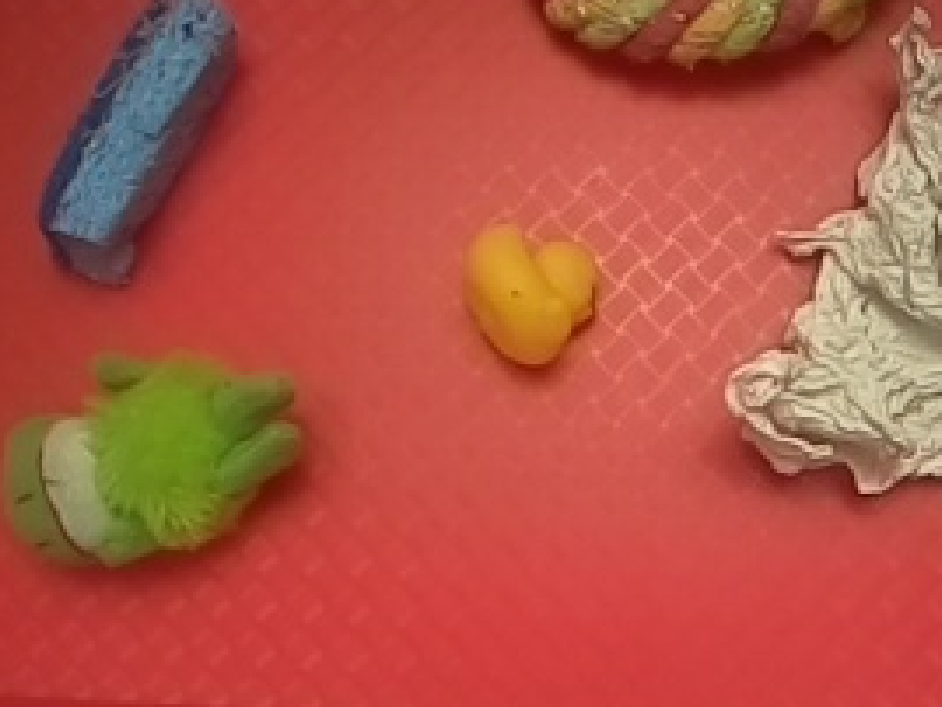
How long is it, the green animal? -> 0.067 m
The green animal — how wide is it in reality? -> 0.043 m
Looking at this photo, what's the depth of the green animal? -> 0.256 m
